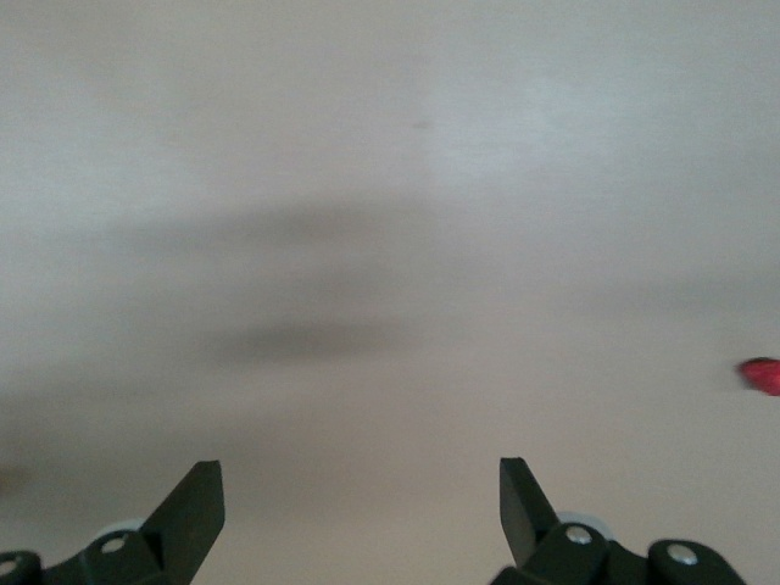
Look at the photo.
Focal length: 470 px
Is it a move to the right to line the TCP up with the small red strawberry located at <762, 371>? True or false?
true
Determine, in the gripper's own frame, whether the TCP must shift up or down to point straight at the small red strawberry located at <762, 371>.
down
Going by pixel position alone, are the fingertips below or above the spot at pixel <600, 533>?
above
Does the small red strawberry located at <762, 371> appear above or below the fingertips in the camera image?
above
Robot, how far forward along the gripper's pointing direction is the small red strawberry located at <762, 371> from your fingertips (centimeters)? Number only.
22.5
